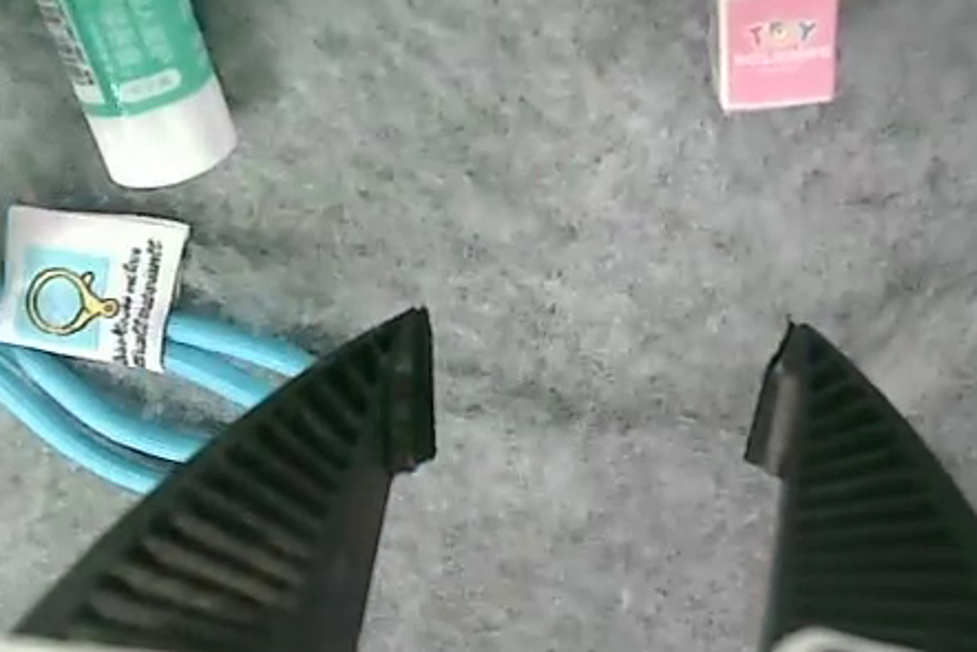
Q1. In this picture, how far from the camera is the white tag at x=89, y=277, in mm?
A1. ~175 mm

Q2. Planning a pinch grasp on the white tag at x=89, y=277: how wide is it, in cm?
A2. ~3.0 cm

